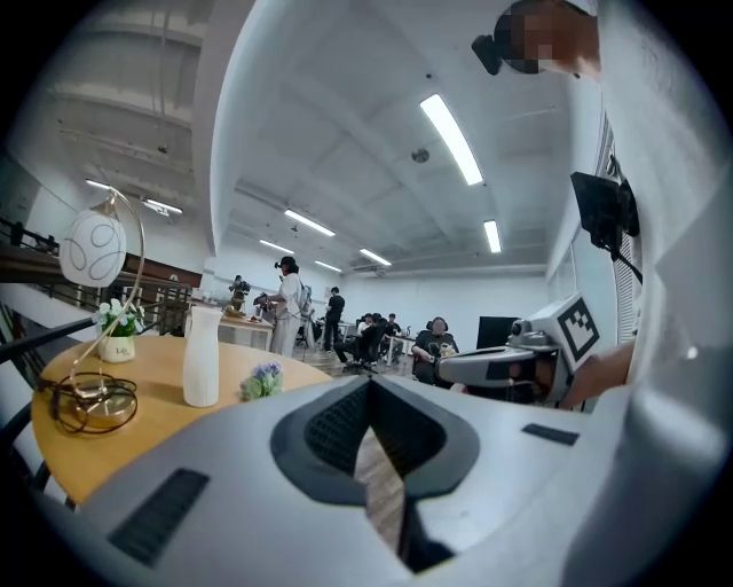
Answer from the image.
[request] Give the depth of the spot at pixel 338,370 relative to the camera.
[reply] Somewhere near 271.8 centimetres.
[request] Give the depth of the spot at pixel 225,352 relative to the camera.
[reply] Somewhere near 65.5 centimetres.
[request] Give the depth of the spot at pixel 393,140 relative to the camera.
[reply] Somewhere near 194.1 centimetres.
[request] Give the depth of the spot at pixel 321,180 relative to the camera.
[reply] Somewhere near 287.7 centimetres.
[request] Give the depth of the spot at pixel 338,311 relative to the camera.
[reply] Somewhere near 394.6 centimetres.
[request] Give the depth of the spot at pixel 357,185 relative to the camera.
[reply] Somewhere near 296.7 centimetres.
